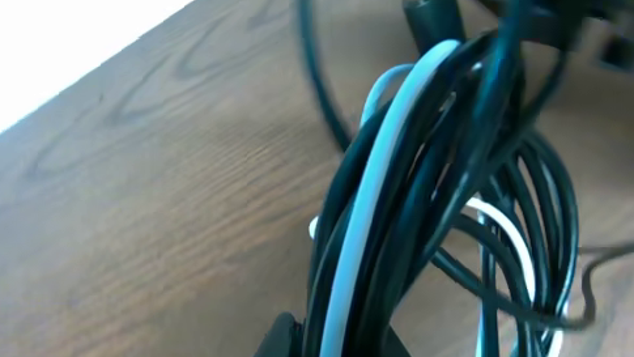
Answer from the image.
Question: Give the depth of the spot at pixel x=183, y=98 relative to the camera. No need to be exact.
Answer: about 470 mm

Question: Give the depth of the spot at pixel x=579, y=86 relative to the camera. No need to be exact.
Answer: about 347 mm

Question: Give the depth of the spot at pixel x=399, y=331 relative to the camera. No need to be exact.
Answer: about 298 mm

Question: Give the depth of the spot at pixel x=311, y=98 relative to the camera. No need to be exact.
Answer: about 420 mm

